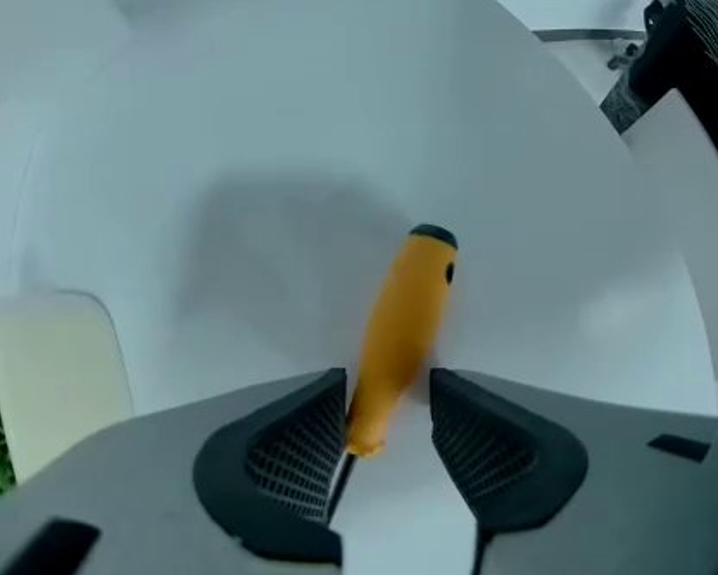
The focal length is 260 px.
### Which of the two, the surface at (491,413) or the screwdriver at (399,322), is further from the camera?
the screwdriver at (399,322)

### Is the distance from the camera to the surface at (534,21) greater than the distance to the surface at (554,323)? True or false?
true

### How far away does the surface at (299,178) sit from the point where this was shot? I need it in m.
about 0.126 m

### The surface at (283,59) vs the surface at (604,358), which is nearer the lens?
the surface at (604,358)

